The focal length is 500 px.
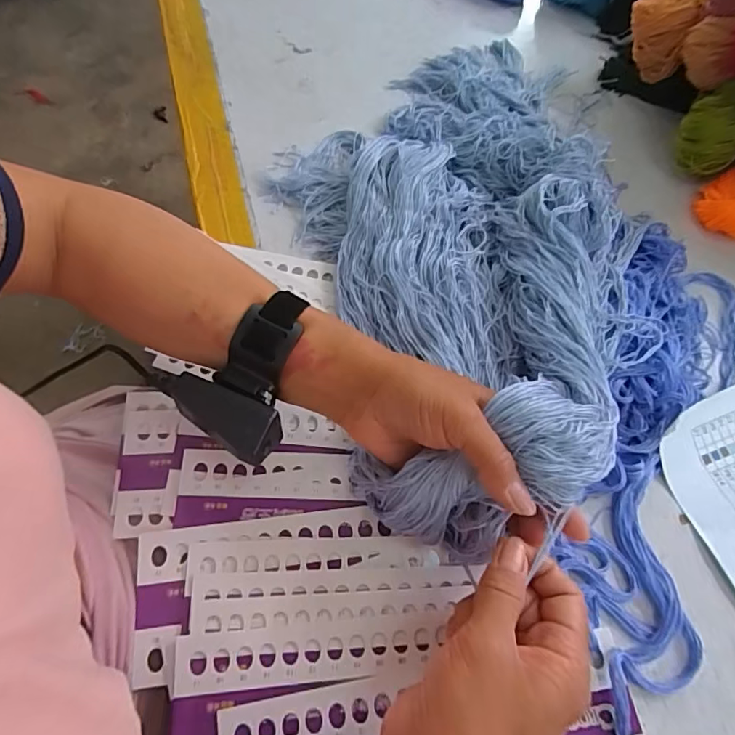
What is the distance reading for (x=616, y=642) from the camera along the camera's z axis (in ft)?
1.09

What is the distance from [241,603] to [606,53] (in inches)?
26.23

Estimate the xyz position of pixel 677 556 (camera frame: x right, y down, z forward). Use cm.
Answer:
(21.0, 12.6, 35.9)

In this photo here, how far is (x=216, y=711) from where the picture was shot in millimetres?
302

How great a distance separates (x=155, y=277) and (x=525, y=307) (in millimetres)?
258

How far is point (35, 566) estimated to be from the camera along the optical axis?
211 mm

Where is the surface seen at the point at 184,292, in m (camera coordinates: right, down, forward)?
(-0.110, -0.047, 0.294)

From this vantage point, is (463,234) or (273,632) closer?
(273,632)

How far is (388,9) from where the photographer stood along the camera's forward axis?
1.869 ft

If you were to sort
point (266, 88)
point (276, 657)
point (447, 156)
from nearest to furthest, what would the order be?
point (276, 657) → point (447, 156) → point (266, 88)

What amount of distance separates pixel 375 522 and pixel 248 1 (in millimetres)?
626

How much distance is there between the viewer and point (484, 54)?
21.60 inches

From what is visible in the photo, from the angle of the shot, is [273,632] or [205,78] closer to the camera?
[273,632]

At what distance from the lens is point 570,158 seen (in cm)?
41.4

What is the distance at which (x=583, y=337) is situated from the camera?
0.35 meters

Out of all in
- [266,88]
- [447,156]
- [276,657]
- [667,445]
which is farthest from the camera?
[266,88]

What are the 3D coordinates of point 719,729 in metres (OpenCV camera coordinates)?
(0.209, 0.212, 0.324)

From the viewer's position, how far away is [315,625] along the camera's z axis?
0.32 metres

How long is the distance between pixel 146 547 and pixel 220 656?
8.2 centimetres

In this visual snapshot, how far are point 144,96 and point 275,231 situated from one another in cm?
128.0

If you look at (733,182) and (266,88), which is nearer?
(733,182)

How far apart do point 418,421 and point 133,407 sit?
0.703 ft

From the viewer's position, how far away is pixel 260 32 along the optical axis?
55.5cm
